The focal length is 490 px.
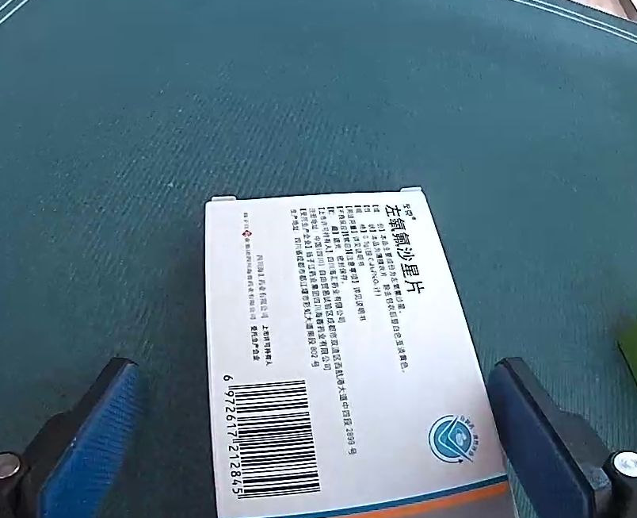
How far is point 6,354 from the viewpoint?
120 mm

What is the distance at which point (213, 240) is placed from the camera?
0.409 ft

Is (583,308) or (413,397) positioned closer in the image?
(413,397)

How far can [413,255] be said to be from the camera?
0.417ft

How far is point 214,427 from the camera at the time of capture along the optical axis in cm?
9.8

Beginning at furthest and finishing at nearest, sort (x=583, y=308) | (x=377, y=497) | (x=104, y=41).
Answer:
(x=104, y=41), (x=583, y=308), (x=377, y=497)

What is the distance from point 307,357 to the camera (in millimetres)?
109

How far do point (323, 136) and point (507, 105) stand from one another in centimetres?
9.1

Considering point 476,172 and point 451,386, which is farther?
point 476,172

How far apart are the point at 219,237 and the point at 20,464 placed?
0.245ft

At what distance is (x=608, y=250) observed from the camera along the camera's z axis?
16.1 cm

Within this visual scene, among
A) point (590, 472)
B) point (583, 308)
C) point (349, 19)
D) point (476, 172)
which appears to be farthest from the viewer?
point (349, 19)

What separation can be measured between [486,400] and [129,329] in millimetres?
96

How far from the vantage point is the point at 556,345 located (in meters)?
0.138

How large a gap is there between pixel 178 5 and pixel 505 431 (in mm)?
251

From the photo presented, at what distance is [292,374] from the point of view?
0.106 m

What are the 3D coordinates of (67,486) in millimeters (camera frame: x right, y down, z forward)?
(-45, 41, 73)

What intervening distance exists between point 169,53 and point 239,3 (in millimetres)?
60

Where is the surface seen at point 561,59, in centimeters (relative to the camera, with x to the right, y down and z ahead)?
(13.9, -11.1, 23.7)

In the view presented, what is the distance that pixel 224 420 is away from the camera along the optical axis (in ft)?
0.324

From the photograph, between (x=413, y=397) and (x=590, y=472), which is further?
(x=413, y=397)

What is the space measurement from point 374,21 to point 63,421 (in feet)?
0.762

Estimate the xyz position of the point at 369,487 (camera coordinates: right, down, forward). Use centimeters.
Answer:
(1.1, 4.8, 9.4)
